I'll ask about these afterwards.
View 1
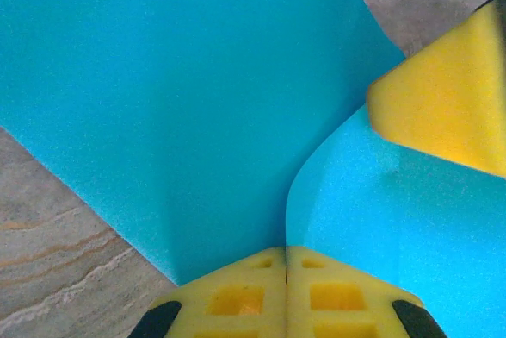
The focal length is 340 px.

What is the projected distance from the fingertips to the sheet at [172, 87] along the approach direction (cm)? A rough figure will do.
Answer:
1 cm ahead.
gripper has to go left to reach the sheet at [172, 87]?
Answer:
yes
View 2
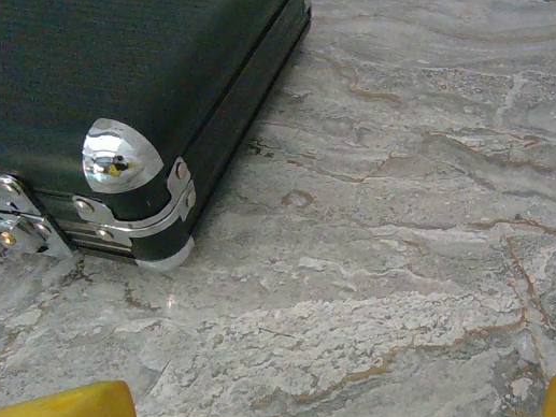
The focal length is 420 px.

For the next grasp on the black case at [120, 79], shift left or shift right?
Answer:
left
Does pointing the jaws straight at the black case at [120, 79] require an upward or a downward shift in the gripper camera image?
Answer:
Up, in the camera frame.
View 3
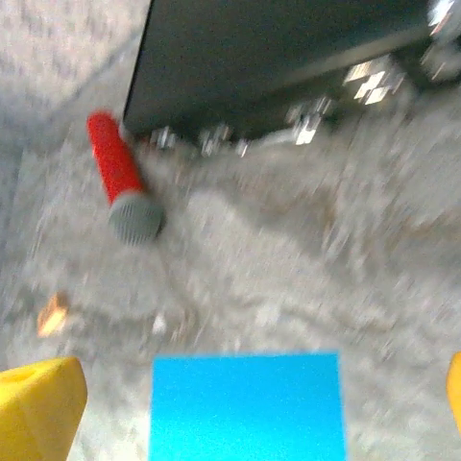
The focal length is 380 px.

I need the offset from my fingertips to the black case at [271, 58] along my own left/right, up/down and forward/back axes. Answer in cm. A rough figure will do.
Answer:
The fingertips need to go 0 cm to the right, 7 cm up and 18 cm forward.
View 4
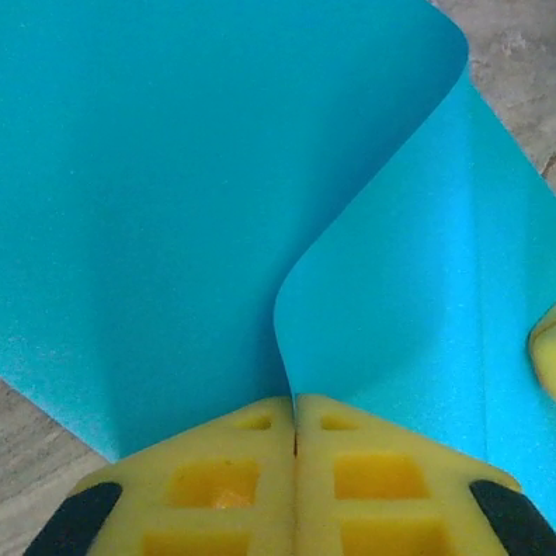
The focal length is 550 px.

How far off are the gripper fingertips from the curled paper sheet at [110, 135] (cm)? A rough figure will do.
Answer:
I estimate 6 cm.
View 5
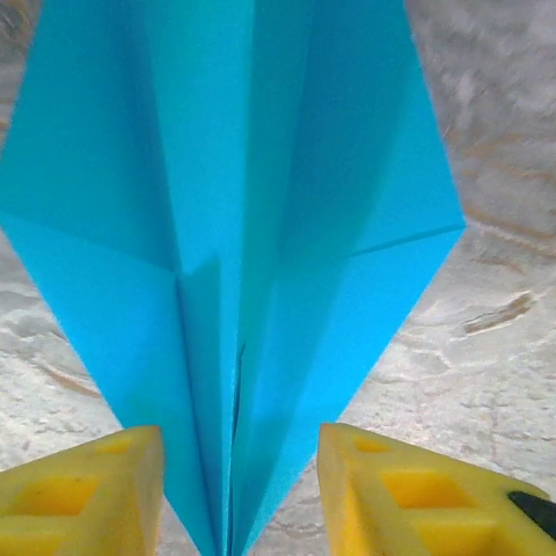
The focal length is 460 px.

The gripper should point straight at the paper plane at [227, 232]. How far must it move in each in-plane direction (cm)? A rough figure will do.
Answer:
It needs 0 cm to the left and 3 cm up.
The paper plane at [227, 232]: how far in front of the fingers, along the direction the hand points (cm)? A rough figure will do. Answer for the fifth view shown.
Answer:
About 4 cm along the axis.
